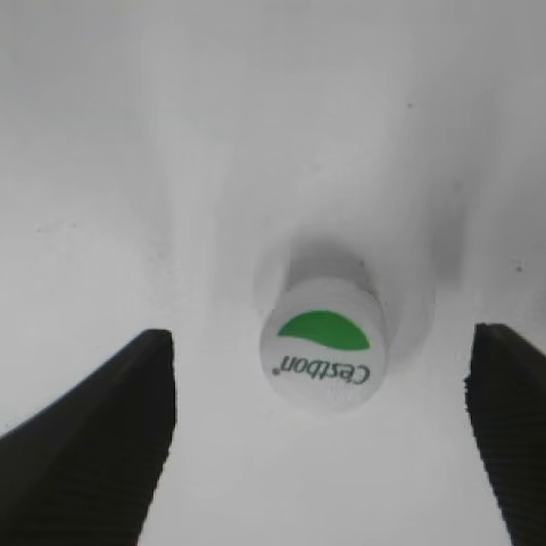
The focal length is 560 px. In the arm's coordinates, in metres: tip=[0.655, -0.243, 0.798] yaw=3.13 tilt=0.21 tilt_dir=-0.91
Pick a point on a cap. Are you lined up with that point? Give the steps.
Cap: at (325, 345)
Spot straight below the gripper: (327, 354)
Offset right in the picture ≈ 0.000 m
Offset up in the picture ≈ 0.003 m
Picture right, in the arm's axes = (cos(yaw), sin(yaw)) = (cos(3.13), sin(3.13)) = (-1.000, 0.012)
Picture up, in the arm's axes = (-sin(yaw), cos(yaw)) = (-0.012, -1.000)
Move = offset right × picture right + offset up × picture up = 0.000 × (-1.000, 0.012) + 0.003 × (-0.012, -1.000) = (0.000, -0.003) m
Target = tip + move = (0.655, -0.243) + (0.000, -0.003) = (0.655, -0.246) m
Length of the move = √(0.000² + (-0.003)²) = 0.003 m
Lined up (within 0.02 m)? 0.003 < 0.02, so yes
